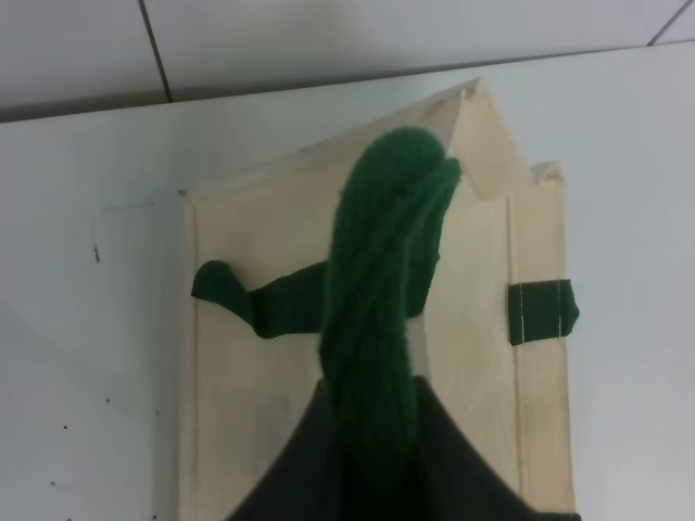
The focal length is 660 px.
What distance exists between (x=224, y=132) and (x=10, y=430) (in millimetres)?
254

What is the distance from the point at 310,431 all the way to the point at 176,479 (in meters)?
0.38

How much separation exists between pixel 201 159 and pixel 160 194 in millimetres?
41

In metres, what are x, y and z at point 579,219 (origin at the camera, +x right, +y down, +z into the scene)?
(0.174, -0.035, 0.512)

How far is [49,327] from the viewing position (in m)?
0.46

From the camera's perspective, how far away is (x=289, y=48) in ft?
1.71

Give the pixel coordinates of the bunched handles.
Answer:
(375, 294)

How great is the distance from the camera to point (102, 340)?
45.9cm

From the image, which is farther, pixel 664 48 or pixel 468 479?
pixel 664 48

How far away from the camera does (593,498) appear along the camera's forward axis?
462mm

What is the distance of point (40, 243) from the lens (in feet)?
1.54

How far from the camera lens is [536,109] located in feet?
1.75

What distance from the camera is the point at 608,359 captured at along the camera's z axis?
48.8 centimetres

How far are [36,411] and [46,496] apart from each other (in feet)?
0.18

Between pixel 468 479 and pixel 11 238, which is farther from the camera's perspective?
pixel 11 238

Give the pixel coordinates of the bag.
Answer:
[250, 368]

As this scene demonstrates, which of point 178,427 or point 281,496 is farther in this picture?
point 178,427

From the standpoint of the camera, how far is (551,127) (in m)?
0.53

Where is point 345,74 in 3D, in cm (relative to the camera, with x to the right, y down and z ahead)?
(-0.7, -16.1, 56.0)
